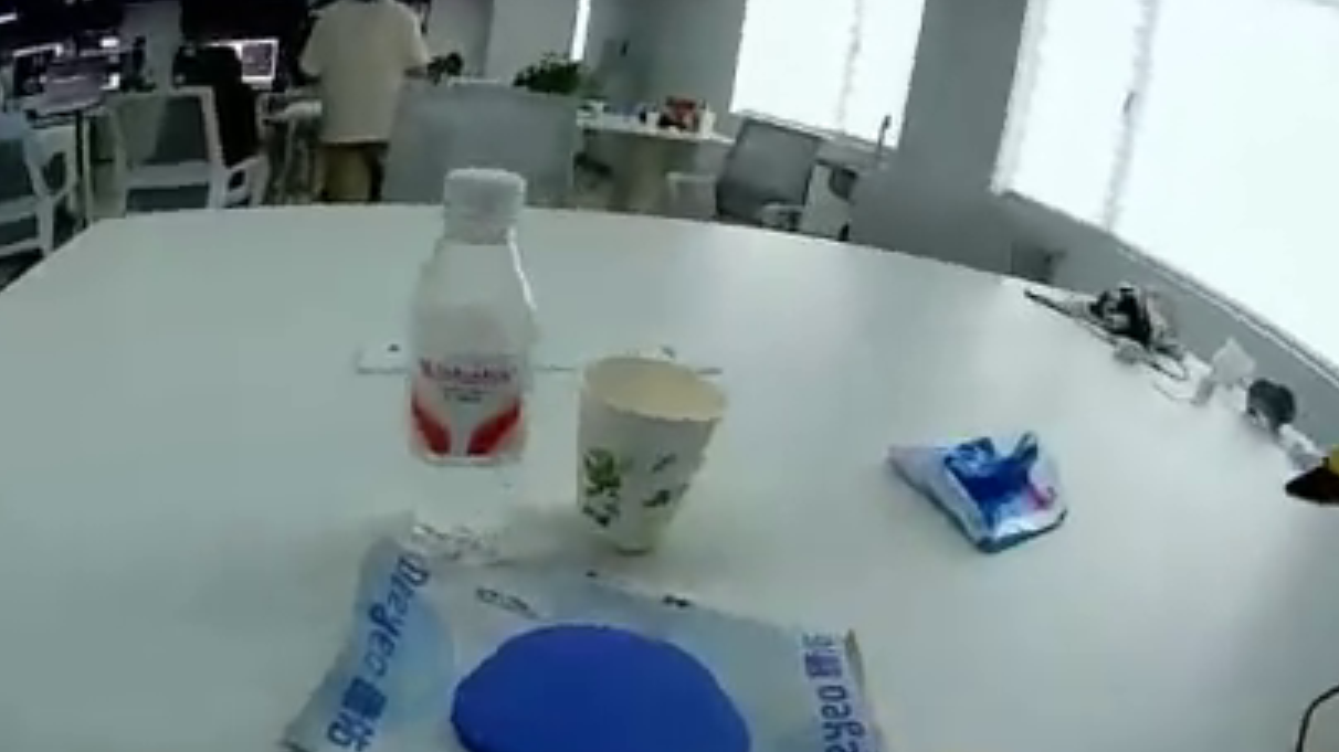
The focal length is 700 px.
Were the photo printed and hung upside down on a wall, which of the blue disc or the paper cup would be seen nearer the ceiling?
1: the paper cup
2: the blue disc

2: the blue disc

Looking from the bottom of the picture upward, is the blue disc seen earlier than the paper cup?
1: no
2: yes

2: yes

